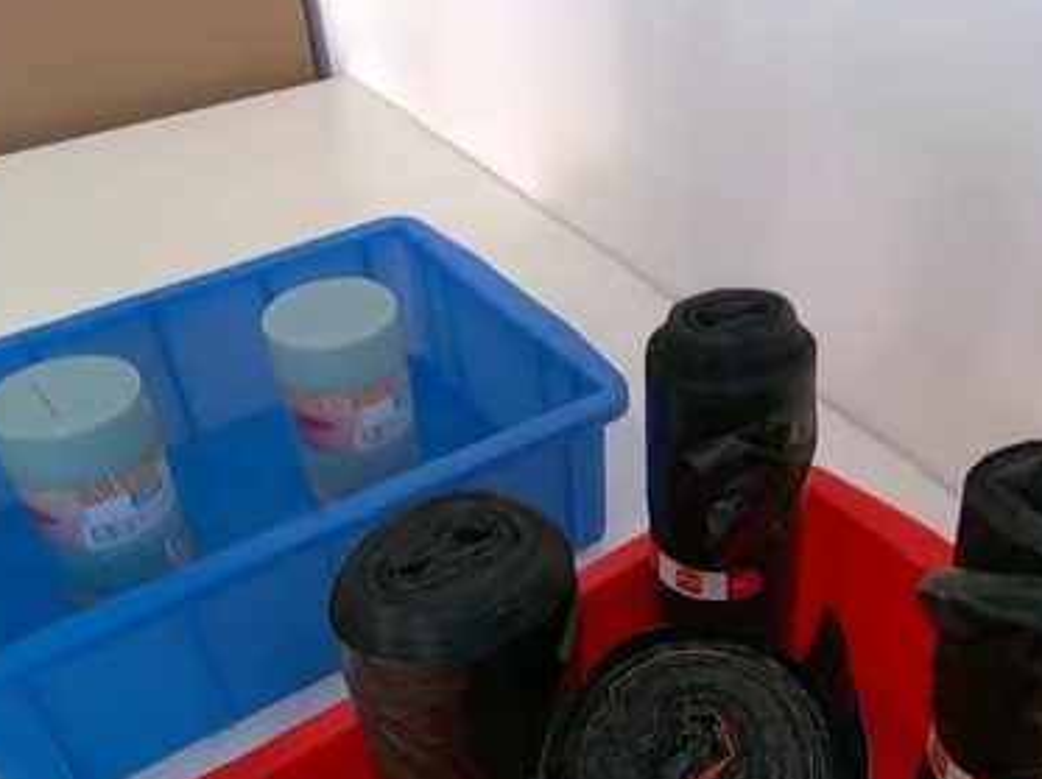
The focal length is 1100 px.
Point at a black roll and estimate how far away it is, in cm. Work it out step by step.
Location: (456, 618)
Endpoints: (361, 724), (569, 668)
Size in pixels = sqrt((569 - 361)**2 + (724 - 668)**2) = 215 px
Physical size ~ 3.9 cm
Depth = focal length * physical size / size in pixels = 1100 * 3.9 / 215 = 20.0 cm
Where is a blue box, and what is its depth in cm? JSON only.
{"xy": [57, 696], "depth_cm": 31.8}
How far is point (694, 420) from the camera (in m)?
0.257
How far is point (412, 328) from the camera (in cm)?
51.3
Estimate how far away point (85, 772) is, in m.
0.339
